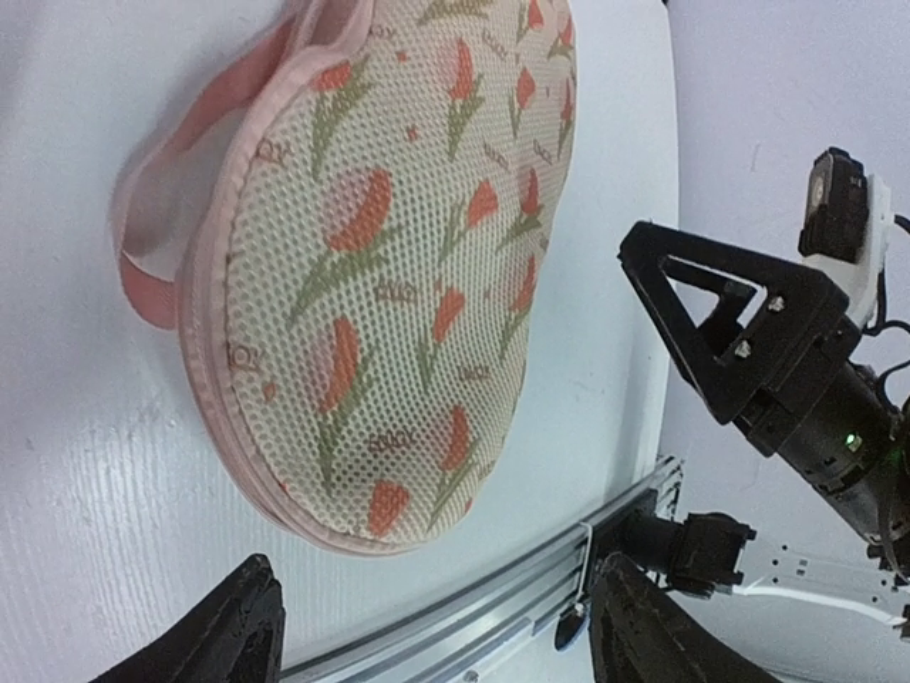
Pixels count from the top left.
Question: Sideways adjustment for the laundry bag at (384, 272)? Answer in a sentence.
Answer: The TCP must translate sideways to align with the laundry bag at (384, 272), by 1.8 centimetres to the left.

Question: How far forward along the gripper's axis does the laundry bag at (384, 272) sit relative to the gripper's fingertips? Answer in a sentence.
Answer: Measured along the approach axis, the fingertips are short of the laundry bag at (384, 272) by 8.5 centimetres.

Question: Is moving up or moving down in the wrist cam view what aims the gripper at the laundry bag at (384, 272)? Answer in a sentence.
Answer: In the wrist camera image, pointing straight at the laundry bag at (384, 272) requires the gripper to move up.

